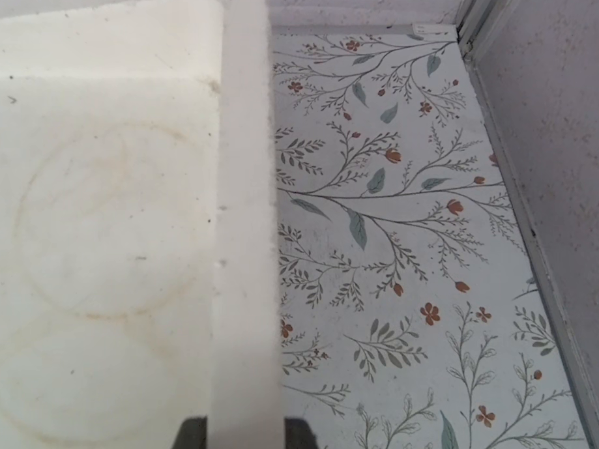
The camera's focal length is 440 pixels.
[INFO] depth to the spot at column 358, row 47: 0.52 metres.
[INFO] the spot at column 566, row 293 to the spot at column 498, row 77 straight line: 0.24 metres.
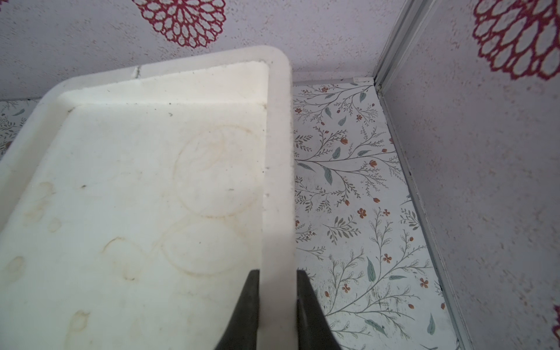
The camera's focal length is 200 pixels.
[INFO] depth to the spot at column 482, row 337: 0.32 metres.
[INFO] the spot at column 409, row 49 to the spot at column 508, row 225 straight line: 0.36 metres.
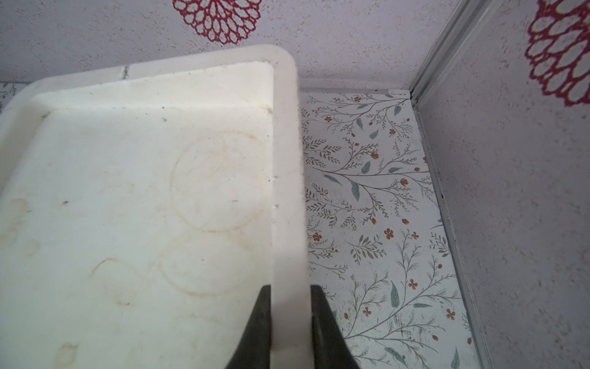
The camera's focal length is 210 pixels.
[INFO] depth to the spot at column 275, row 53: 0.13 metres.
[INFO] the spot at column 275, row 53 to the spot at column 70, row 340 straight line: 0.18 metres.
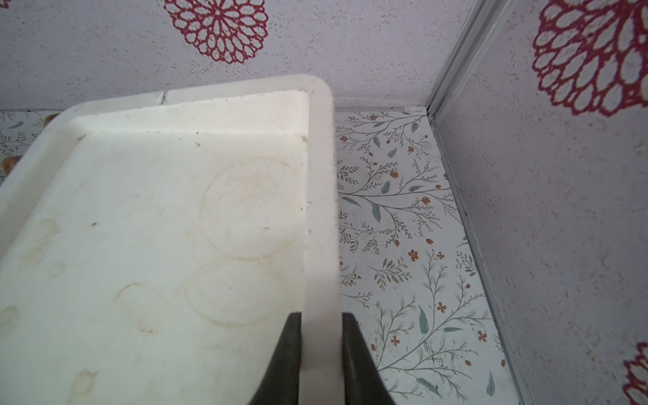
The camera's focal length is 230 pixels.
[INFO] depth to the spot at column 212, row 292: 0.12 metres.
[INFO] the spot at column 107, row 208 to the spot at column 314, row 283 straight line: 0.15 metres.
